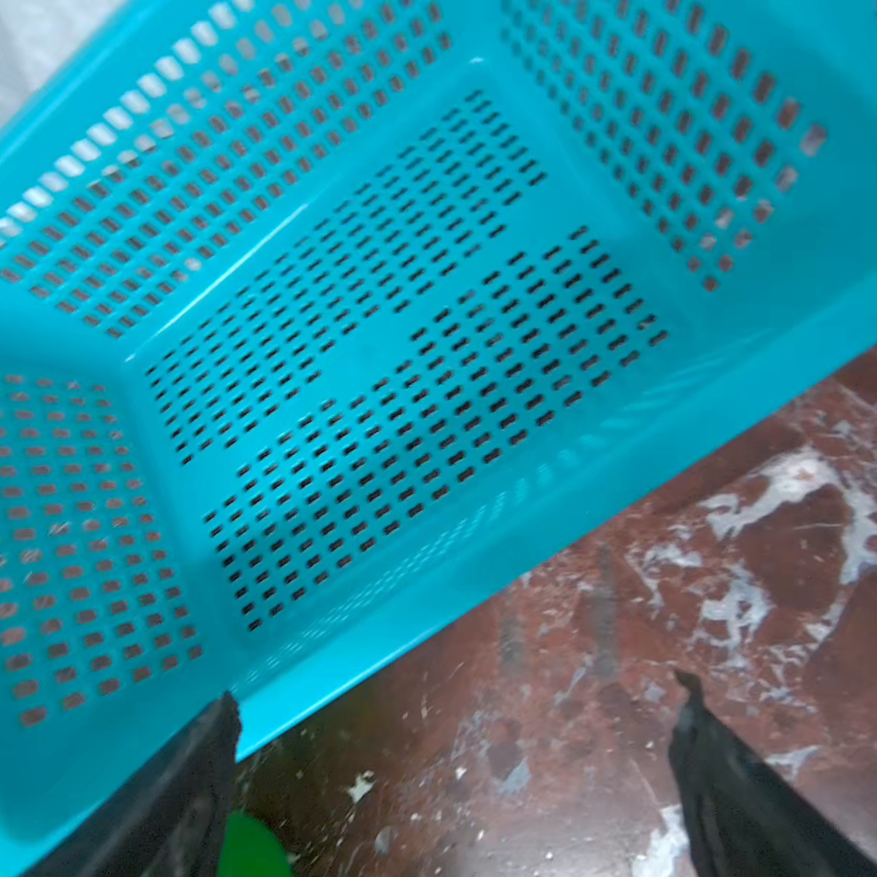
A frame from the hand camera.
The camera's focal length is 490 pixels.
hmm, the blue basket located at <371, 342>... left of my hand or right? left
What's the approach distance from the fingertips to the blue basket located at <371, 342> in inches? 7.9
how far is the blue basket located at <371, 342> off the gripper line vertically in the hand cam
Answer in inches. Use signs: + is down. -0.5
